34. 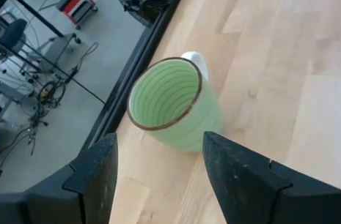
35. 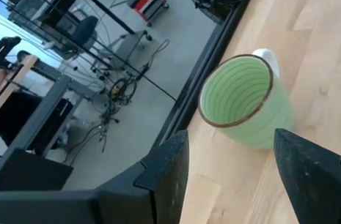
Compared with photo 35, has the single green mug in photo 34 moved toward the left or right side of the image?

Left

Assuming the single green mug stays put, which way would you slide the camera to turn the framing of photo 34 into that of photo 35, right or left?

Left

